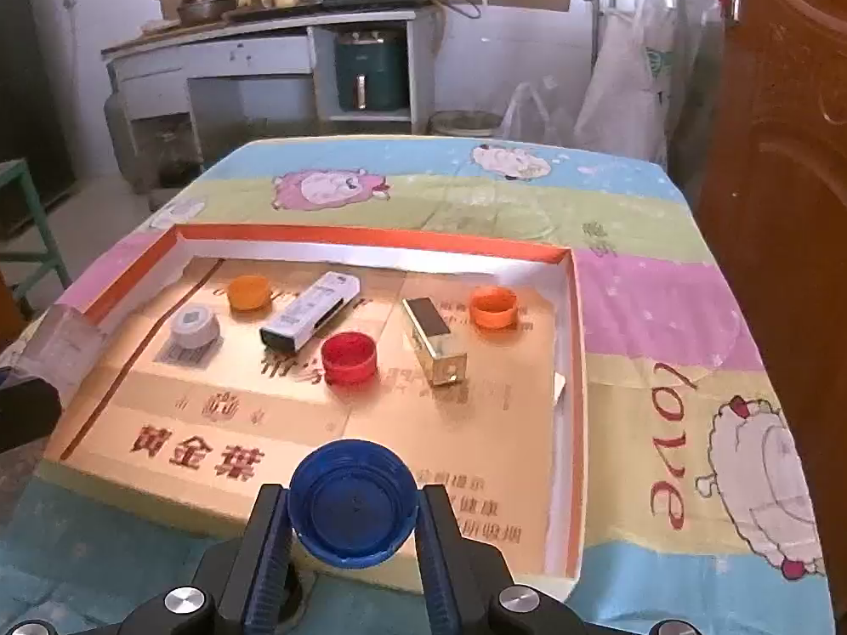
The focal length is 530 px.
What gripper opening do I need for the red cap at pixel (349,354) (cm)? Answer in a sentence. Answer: From the image, the width of the red cap at pixel (349,354) is estimated at 3.0 cm.
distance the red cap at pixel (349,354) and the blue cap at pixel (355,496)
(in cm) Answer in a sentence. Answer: Going straight from the red cap at pixel (349,354) to the blue cap at pixel (355,496) covers 17.1 cm.
